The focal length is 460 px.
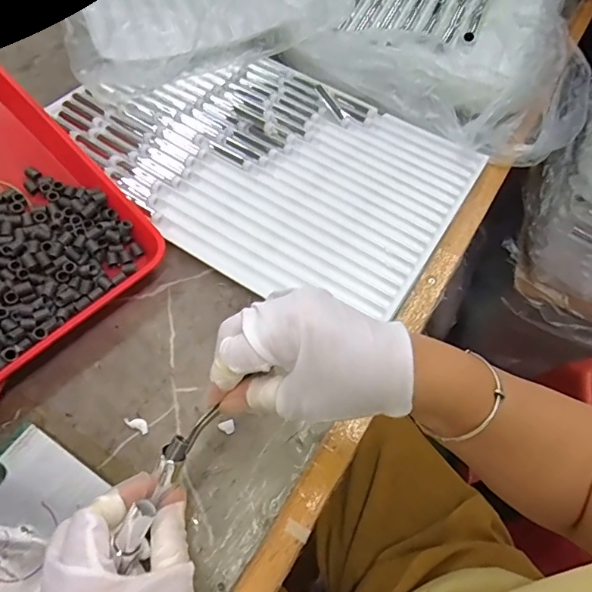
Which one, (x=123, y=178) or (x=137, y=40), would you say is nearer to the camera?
(x=123, y=178)

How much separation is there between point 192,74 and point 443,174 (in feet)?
1.179

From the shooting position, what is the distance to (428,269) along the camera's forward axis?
1.644 ft

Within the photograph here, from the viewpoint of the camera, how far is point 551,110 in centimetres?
61.9

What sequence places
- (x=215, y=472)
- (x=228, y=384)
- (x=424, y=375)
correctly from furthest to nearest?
1. (x=215, y=472)
2. (x=424, y=375)
3. (x=228, y=384)

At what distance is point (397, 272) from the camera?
0.495 m

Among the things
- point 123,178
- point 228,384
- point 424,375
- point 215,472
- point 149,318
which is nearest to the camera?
point 228,384

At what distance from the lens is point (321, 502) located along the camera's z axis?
1.244 ft

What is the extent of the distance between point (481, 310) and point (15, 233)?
0.810m

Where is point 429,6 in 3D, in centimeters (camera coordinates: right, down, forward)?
(20.3, -43.9, 70.4)

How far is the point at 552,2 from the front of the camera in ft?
2.403

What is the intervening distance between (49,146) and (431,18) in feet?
1.834

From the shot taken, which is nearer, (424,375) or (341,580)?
(424,375)

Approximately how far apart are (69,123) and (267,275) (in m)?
0.327

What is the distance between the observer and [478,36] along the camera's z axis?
2.216ft

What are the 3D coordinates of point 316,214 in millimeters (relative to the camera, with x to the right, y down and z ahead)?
(24, -93, 528)

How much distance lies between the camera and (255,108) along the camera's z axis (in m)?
0.599

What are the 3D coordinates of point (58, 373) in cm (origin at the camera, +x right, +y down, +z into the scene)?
(-22.4, 7.3, 43.9)

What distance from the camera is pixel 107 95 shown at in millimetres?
589

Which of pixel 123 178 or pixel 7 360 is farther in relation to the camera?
pixel 123 178

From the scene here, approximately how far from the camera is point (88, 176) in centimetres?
50.3

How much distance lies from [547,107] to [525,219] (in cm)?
25.9

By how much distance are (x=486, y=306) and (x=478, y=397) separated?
692 mm
